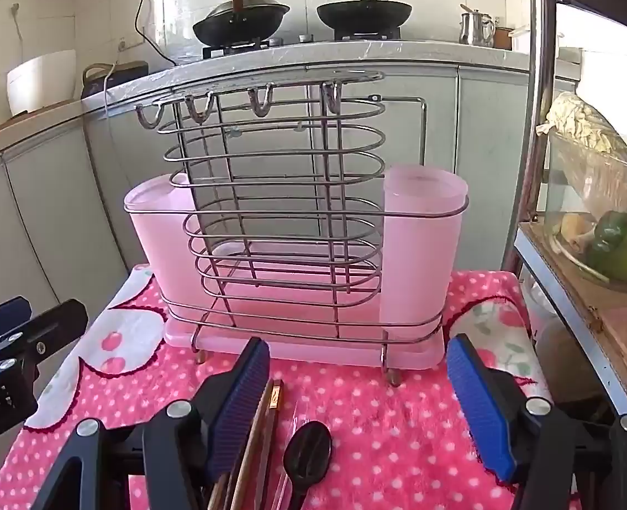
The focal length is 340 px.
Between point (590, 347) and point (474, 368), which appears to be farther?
point (590, 347)

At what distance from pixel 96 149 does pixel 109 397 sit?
3.172 feet

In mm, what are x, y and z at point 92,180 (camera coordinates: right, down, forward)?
(-768, -248, 971)

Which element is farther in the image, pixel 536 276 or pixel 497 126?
pixel 497 126

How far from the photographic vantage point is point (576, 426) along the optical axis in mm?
56

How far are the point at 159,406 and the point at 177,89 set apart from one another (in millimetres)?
844

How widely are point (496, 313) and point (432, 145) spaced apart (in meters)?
0.64

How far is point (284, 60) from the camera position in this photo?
2.472 feet

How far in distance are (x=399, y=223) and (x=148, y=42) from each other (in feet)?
5.25

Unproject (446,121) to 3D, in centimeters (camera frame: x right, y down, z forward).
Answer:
(33.8, -35.2, 79.6)

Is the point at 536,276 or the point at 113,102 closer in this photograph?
the point at 536,276

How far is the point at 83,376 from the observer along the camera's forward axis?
0.30m

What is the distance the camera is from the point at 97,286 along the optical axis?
100.9 cm

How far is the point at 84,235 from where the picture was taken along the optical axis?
94.3 centimetres

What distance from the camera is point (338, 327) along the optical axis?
0.27m

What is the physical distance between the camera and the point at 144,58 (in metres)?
1.24

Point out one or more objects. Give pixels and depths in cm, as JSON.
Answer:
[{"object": "black spoon", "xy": [307, 449], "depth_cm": 21.9}]

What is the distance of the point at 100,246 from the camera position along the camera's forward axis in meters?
1.03
